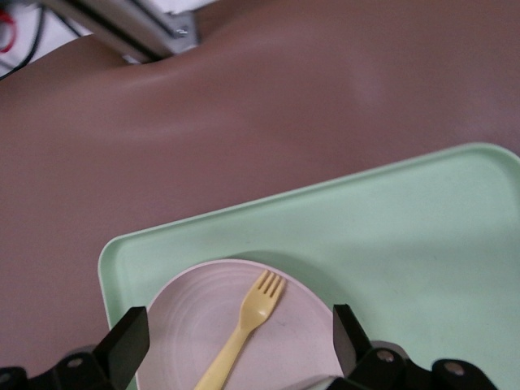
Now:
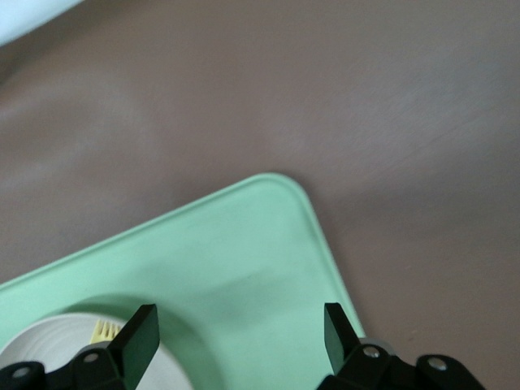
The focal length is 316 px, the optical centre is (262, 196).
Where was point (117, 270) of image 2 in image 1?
[285, 227]
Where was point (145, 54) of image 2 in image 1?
[354, 13]
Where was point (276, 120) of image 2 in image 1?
[497, 89]
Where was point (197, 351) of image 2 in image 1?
hidden
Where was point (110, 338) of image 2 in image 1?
[267, 294]
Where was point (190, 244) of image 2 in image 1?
[372, 211]
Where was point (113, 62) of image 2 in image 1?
[319, 20]
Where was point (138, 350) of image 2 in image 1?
on the gripper
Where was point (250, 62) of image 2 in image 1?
[476, 25]
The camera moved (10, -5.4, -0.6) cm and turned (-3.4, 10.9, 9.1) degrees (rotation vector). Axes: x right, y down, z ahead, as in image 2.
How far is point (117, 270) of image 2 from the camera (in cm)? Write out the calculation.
Match in image 1: (285, 227)
Lens distortion: small
Corrected for the turn = (285, 227) rotated by (3.4, -10.9, -9.1) degrees = (228, 209)
Shift in x = 228 − 117 = 111 px
Pixels from centre = 228 − 262 = -34 px
Depth = (focal length × move right − pixels from centre × move ahead) ÷ shift = (316 × 10 − (-34) × (-0.6)) ÷ 111 = (3160 − 20.4) ÷ 111 = 3139.6 ÷ 111 = 28.3 cm
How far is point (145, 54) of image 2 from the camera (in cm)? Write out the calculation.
Match in image 1: (354, 13)
Lens distortion: small
Corrected for the turn = (354, 13) rotated by (3.4, -10.9, -9.1) degrees = (263, -15)
Shift in x = 263 − 145 = 118 px
Pixels from centre = 263 − 262 = 1 px
Depth = (focal length × move right − pixels from centre × move ahead) ÷ shift = (316 × 10 − 1 × (-0.6)) ÷ 118 = (3160 − (-0.6)) ÷ 118 = 3160.6 ÷ 118 = 26.8 cm
